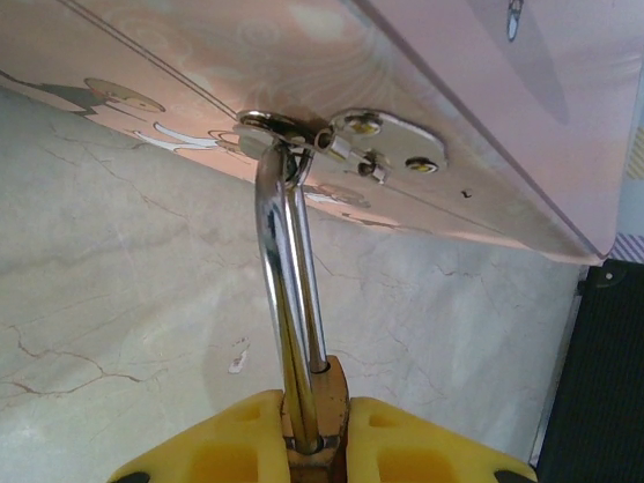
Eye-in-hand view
Which has the larger depth value, the hasp at pixel 382,146 or pixel 420,236? Tell me briefly.
Answer:
Pixel 420,236 is further.
Would you say pixel 241,359 or the small brass padlock at pixel 326,435 is farther from the camera? Tell me briefly.
Answer:
Pixel 241,359, it's more distant.
What depth would a depth sensor at the camera report for the pink tin at pixel 474,76 (centimeters)? Tell me briefly.
Answer:
Somewhere near 6.2 cm.
distance from the small brass padlock at pixel 326,435 to the hasp at pixel 382,146 (centimeters)? Tell me briefly.
Answer:
Somewhere around 4.8 cm.
Length of the straight line joining the pink tin at pixel 474,76 and pixel 483,2 (centimeters)? Tell me briefly.
Answer:
Looks like 1.0 cm.
Quick one: depth of pixel 483,2 (centimeters)? Tell me briefly.
Answer:
About 6.2 cm.
